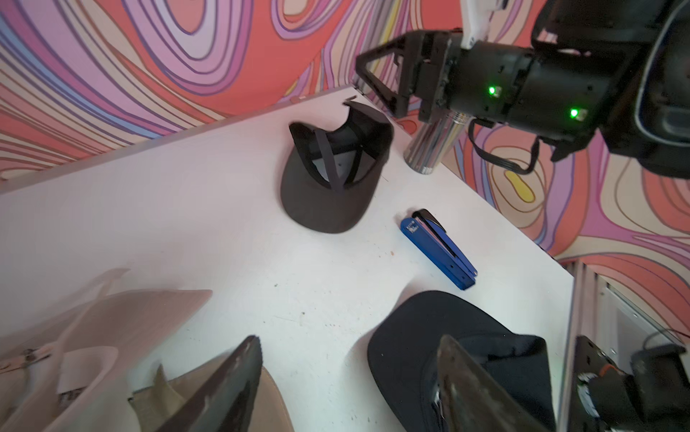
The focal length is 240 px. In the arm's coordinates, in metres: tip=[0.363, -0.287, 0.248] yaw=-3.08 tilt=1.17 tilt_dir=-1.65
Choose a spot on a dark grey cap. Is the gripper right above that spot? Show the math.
Dark grey cap: at (328, 202)
Spot straight below the gripper: (281, 395)
Gap right in the image ≈ 0.036 m
Gap up in the image ≈ 0.252 m
Image right, in the arm's axes = (cos(yaw), sin(yaw)) = (cos(-3.08), sin(-3.08)) = (-0.998, -0.062)
Image up, in the arm's axes = (-sin(yaw), cos(yaw)) = (0.062, -0.998)
Move = gap right × image right + gap up × image up = 0.036 × (-0.998, -0.062) + 0.252 × (0.062, -0.998) = (-0.020, -0.254) m
Target = tip + move = (0.363, -0.287) + (-0.020, -0.254) = (0.343, -0.541) m
Distance to move = √((-0.020)² + (-0.254)²) = 0.255 m
Lined up (within 0.02 m)? 0.255 ≥ 0.02, so no
